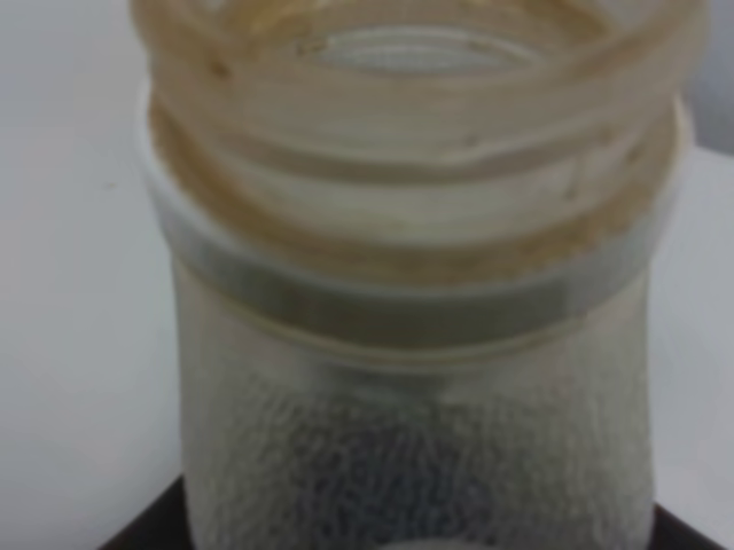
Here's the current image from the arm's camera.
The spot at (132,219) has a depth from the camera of 221 millimeters.
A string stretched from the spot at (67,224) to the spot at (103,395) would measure 68 millimeters.
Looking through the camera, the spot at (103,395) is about 177 millimeters away.
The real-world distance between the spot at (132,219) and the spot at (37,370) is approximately 60 millimeters.
